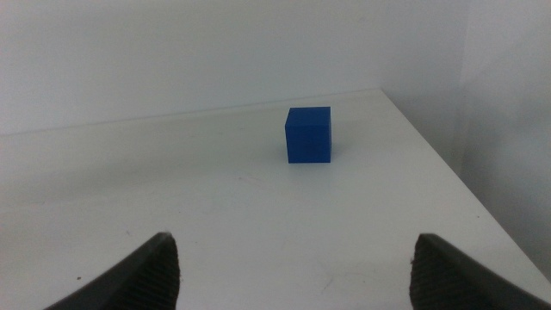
**Question:** How far is the blue cube in front of your fingers, counting only the gripper's forward direction, in cm? Digits only.
**Answer:** 31.4

**Question:** In the left-right direction, how far is the blue cube from the fingers, in cm?
**Answer:** right 3.1

